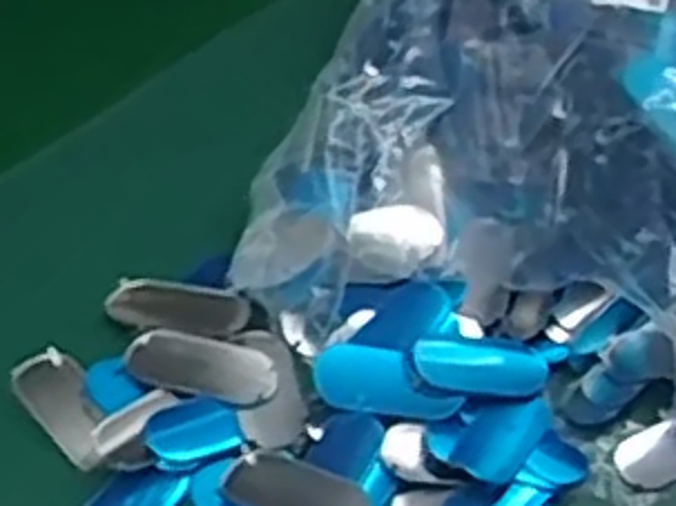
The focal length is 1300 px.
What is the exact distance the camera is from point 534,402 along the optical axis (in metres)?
0.501

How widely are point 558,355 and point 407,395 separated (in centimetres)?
7.5

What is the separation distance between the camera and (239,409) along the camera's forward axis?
19.44 inches

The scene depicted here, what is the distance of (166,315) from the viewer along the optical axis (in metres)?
0.522

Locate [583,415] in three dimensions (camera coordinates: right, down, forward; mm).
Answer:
(99, 66, 517)

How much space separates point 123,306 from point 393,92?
0.138 metres

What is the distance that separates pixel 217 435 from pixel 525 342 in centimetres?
13.1

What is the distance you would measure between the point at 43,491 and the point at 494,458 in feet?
0.530

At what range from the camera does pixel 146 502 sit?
0.481 meters

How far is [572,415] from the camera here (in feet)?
1.667

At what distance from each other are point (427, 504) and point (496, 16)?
21.0cm

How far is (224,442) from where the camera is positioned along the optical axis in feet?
1.595

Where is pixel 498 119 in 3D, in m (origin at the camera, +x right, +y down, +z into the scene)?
(0.068, -0.056, 0.544)

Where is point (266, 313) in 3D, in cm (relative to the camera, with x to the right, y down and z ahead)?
(-2.8, 2.4, 52.4)

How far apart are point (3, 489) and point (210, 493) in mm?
72

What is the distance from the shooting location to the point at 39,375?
1.679 ft

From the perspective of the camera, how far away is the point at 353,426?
485mm

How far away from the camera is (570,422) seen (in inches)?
19.84
